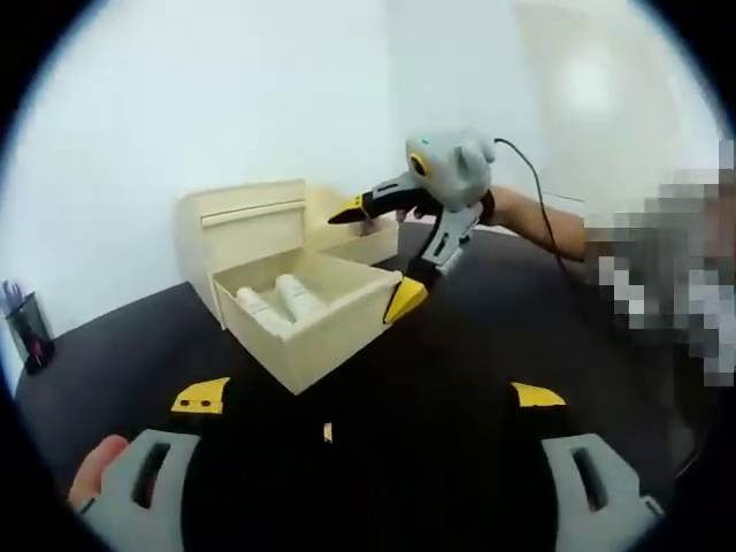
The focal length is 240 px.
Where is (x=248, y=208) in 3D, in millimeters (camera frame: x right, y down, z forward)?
(-127, -69, 219)

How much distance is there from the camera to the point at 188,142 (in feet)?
0.946

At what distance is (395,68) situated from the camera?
66.0 cm

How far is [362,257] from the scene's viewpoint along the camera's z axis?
1.274ft

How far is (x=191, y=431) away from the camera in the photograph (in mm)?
56

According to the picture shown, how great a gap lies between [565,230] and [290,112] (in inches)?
23.09

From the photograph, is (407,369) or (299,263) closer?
(407,369)

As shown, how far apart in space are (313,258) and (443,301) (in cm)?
16.5

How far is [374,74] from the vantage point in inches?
24.01

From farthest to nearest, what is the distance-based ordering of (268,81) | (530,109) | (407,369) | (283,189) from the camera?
(530,109)
(268,81)
(283,189)
(407,369)

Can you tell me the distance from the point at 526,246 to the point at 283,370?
24.60 inches

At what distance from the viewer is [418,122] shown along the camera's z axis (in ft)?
2.340

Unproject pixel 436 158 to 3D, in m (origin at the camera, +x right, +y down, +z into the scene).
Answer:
(0.053, -0.100, 0.184)

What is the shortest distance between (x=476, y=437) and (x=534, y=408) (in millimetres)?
58

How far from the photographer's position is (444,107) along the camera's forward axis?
2.106 ft

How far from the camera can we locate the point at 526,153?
0.556m

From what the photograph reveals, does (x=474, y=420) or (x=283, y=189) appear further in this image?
(x=283, y=189)
